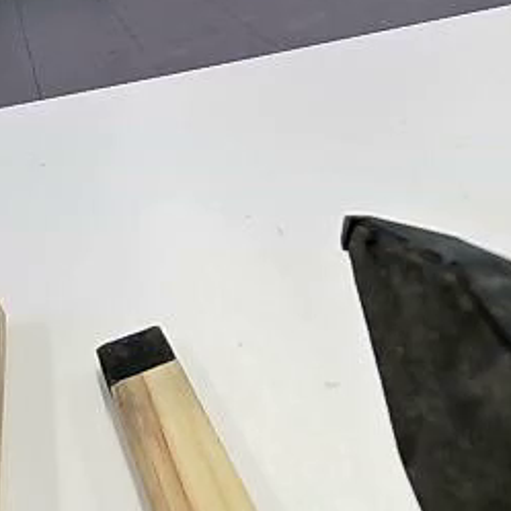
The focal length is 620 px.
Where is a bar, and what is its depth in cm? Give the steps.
Position in the image: (189, 487)
Opposite edges: (146, 506), (230, 463)
Span in pixels = √((230 − 146)² + (506 − 463)²) = 94 px
True span ≈ 2.7 cm
Distance = focal length × true span / span in pixels = 620 × 2.7 / 94 = 17.8 cm
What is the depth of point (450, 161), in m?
0.310
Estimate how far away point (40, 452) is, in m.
0.201
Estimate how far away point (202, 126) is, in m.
0.369
